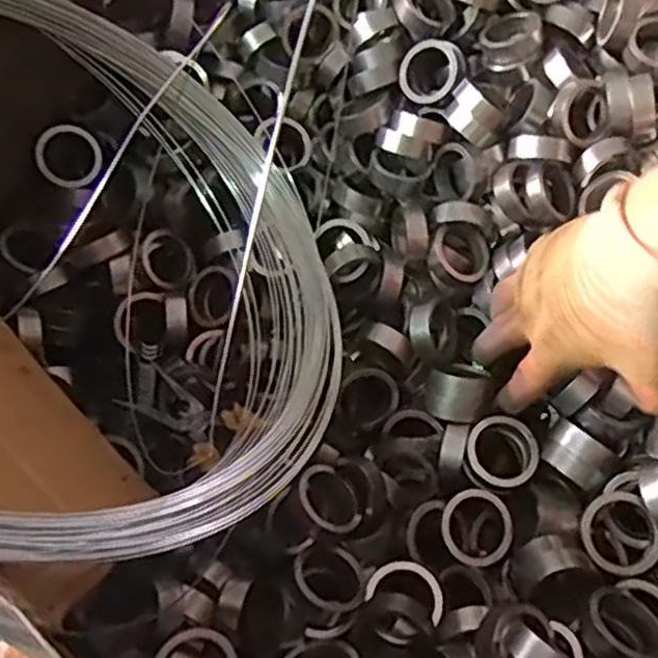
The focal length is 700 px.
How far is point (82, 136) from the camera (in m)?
0.516
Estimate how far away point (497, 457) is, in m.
0.435
